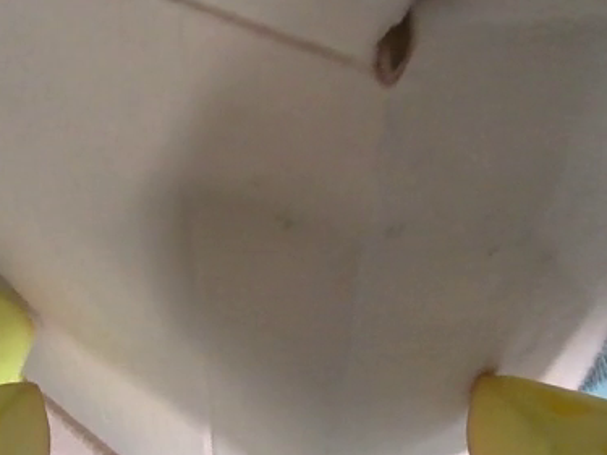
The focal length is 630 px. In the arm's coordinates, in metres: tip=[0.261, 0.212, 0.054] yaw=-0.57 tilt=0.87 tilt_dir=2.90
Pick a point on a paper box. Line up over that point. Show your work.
Paper box: pixel (318, 138)
Where the gripper would land: (261, 411)
Gap right in the image ≈ 0.006 m
Gap up in the image ≈ 0.053 m
Image right, in the arm's axes = (cos(yaw), sin(yaw)) = (cos(-0.57), sin(-0.57)) = (0.842, -0.540)
Image up, in the arm's axes = (-sin(yaw), cos(yaw)) = (0.540, 0.842)
Move = gap right · image right + gap up · image up = 0.006 · (0.842, -0.540) + 0.053 · (0.540, 0.842) = (0.034, 0.041) m
Goal = tip + move = (0.261, 0.212) + (0.034, 0.041) = (0.295, 0.253) m
Distance to move = √(0.034² + 0.041²) = 0.053 m
Lined up to begin with (within 0.02 m)? 0.053 ≥ 0.02, so no
